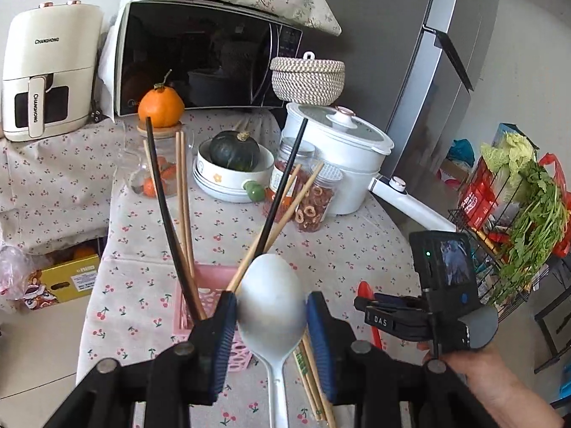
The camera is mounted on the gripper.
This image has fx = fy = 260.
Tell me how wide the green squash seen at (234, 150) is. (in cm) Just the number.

9.5

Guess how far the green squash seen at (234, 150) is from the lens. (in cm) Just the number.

44.4

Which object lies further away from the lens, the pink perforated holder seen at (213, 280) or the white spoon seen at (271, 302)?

pink perforated holder

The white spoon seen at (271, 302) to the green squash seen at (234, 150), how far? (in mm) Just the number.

382

